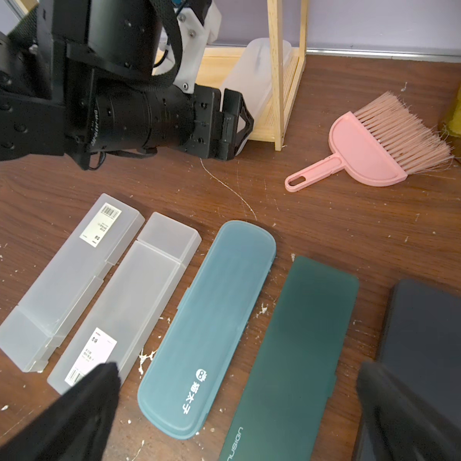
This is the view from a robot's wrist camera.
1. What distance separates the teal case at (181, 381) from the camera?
Seen from the camera, the teal case at (181, 381) lies at a depth of 26.4cm.
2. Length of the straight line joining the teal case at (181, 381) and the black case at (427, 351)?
Straight-line distance, the teal case at (181, 381) to the black case at (427, 351): 23.1cm.
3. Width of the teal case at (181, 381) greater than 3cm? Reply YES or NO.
YES.
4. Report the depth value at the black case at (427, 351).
In this image, the depth of the black case at (427, 351) is roughly 23.0cm.
